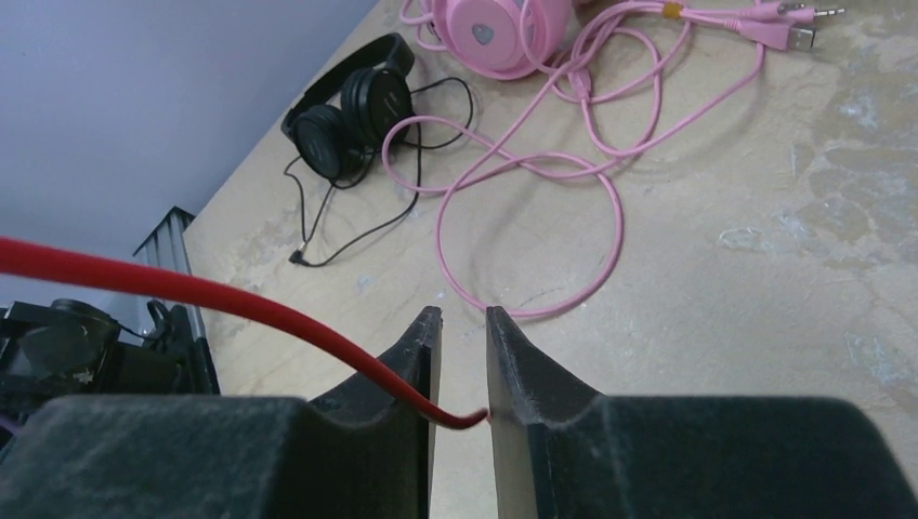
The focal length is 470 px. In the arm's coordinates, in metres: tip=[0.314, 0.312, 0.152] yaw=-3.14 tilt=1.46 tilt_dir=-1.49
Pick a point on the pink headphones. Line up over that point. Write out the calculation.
Pink headphones: pixel (476, 26)
Going straight down, the gripper lands at: (603, 409)
Error right in the picture: about -0.029 m
Error up in the picture: about 0.262 m
Picture right, in the arm's axes = (cos(yaw), sin(yaw)) = (cos(-3.14), sin(-3.14)) = (-1.000, -0.002)
Picture up, in the arm's axes = (-sin(yaw), cos(yaw)) = (0.002, -1.000)
Move = error right * picture right + error up * picture up = -0.029 * (-1.000, -0.002) + 0.262 * (0.002, -1.000) = (0.030, -0.262) m
Target = tip + move = (0.314, 0.312) + (0.030, -0.262) = (0.344, 0.050) m
Distance to move = sqrt(0.030^2 + (-0.262)^2) = 0.264 m
Lined up already (within 0.02 m)? 0.264 >= 0.02, so no
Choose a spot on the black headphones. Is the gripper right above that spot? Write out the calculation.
Black headphones: pixel (332, 134)
Going straight down, the gripper lands at: (603, 409)
Error right in the picture: about -0.187 m
Error up in the picture: about 0.251 m
Picture right, in the arm's axes = (cos(yaw), sin(yaw)) = (cos(-3.14), sin(-3.14)) = (-1.000, -0.002)
Picture up, in the arm's axes = (-sin(yaw), cos(yaw)) = (0.002, -1.000)
Move = error right * picture right + error up * picture up = -0.187 * (-1.000, -0.002) + 0.251 * (0.002, -1.000) = (0.188, -0.251) m
Target = tip + move = (0.314, 0.312) + (0.188, -0.251) = (0.502, 0.061) m
Distance to move = sqrt(0.188^2 + (-0.251)^2) = 0.314 m
Lined up (within 0.02 m)? 0.314 >= 0.02, so no
